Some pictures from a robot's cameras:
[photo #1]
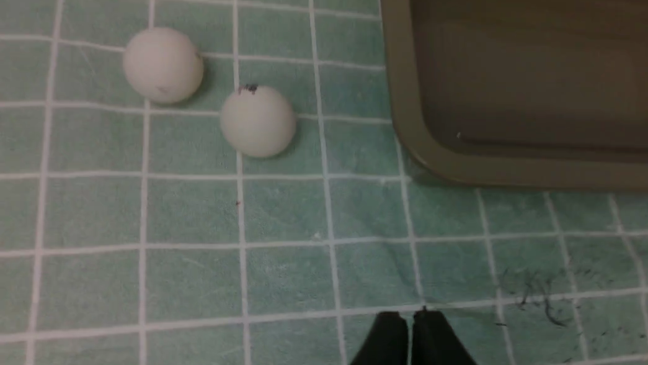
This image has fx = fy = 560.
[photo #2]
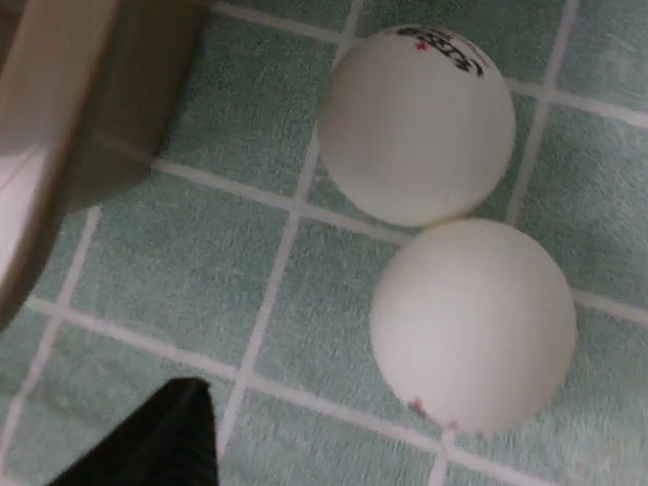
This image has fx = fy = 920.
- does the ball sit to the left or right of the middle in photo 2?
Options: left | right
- right
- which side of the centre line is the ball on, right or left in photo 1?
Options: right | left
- left
